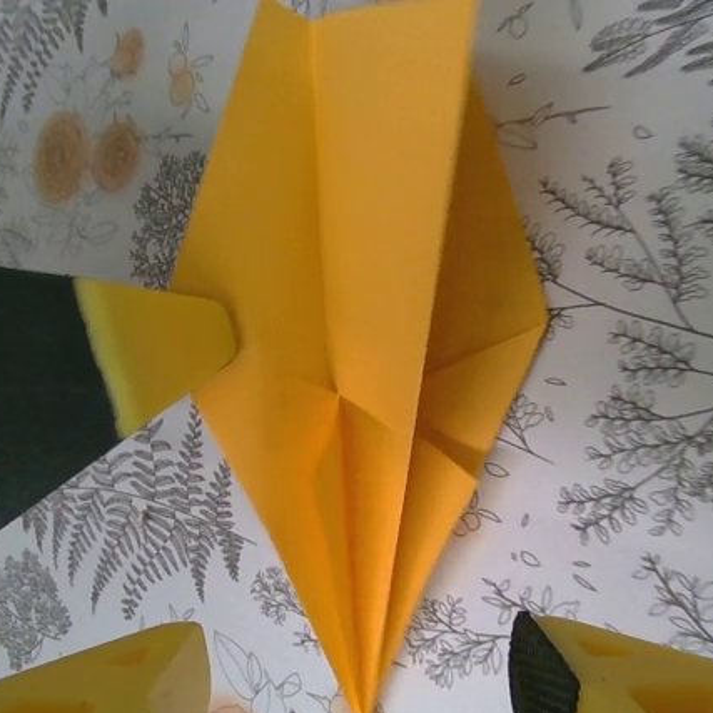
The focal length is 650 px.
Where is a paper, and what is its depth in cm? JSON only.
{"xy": [356, 241], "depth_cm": 15.0}
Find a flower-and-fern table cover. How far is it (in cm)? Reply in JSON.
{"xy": [682, 491], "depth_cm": 14.4}
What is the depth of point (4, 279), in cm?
13.2
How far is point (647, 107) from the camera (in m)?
0.148
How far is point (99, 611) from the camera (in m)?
0.266
